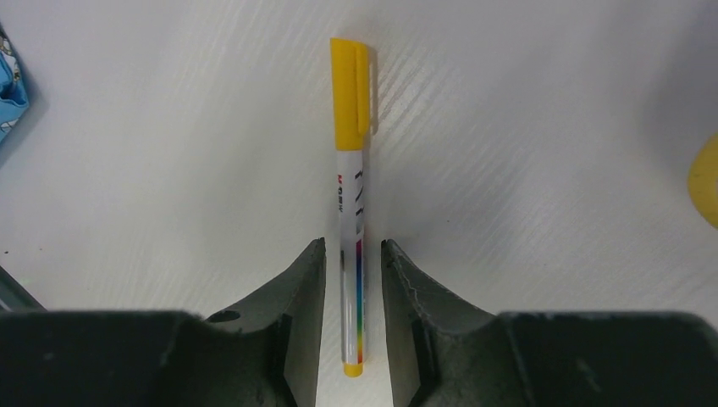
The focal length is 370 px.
lens-to-yellow-capped white marker distance (centimetres): 14.3
